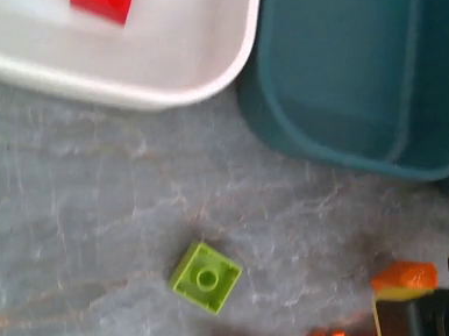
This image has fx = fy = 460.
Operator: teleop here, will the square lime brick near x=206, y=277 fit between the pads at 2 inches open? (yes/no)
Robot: Yes
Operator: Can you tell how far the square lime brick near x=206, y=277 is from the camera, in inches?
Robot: 11 inches
